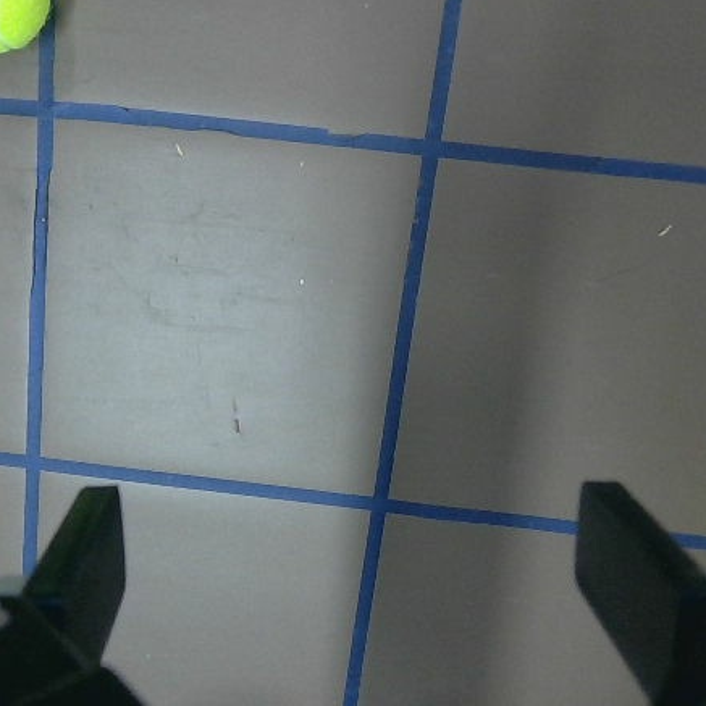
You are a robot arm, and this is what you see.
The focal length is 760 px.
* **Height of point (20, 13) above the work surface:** 41 millimetres
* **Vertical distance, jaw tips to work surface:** 327 millimetres
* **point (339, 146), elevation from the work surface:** 0 millimetres
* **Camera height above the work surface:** 474 millimetres
